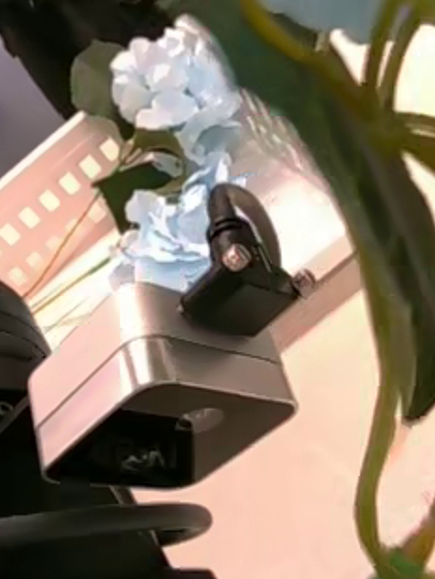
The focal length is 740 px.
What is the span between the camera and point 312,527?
43.8 centimetres

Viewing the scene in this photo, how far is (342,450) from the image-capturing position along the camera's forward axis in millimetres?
461

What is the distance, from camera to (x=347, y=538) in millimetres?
424

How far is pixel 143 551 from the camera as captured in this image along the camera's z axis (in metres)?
0.198

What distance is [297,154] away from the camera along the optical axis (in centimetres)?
62.9

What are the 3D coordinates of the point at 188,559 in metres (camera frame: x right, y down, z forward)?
(-0.019, 0.171, 0.463)

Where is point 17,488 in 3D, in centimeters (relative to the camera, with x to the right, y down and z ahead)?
(-5.1, 5.0, 18.2)

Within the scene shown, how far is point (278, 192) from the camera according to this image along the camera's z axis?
2.105ft

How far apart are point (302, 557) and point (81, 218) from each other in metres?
0.407

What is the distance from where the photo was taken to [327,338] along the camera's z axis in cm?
52.3

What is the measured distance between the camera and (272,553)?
1.442 ft

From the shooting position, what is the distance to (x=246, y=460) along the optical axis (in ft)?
1.609

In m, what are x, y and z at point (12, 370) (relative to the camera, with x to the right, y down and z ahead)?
(-0.058, 0.023, 0.204)
